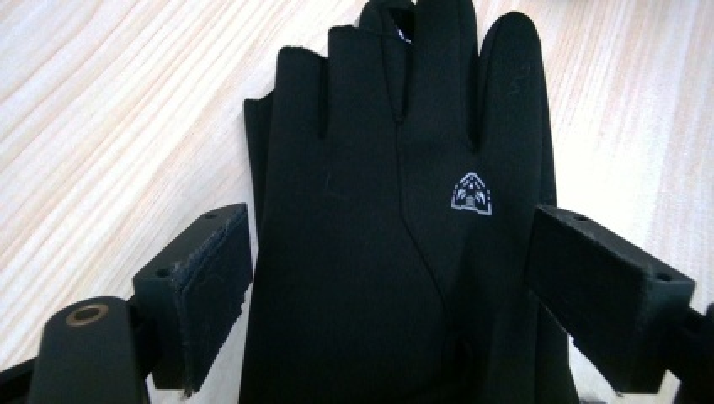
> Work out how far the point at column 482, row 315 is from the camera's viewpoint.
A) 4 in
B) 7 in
A) 4 in
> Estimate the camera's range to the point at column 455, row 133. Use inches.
6 in
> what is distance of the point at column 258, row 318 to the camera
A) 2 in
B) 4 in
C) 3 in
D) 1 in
B) 4 in
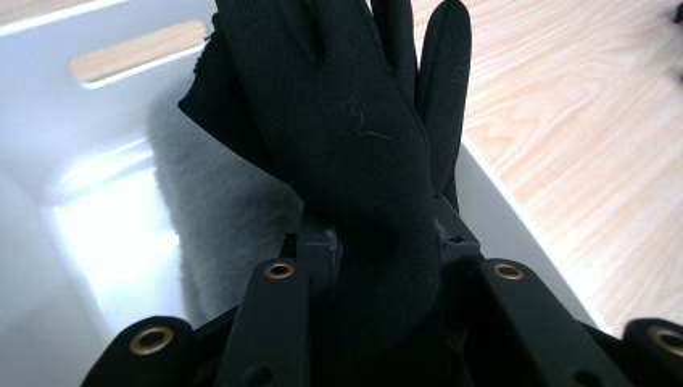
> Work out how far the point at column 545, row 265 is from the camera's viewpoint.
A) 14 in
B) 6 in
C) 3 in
B) 6 in
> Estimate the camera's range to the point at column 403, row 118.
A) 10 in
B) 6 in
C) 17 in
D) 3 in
D) 3 in
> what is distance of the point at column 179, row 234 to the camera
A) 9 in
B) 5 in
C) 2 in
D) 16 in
A) 9 in
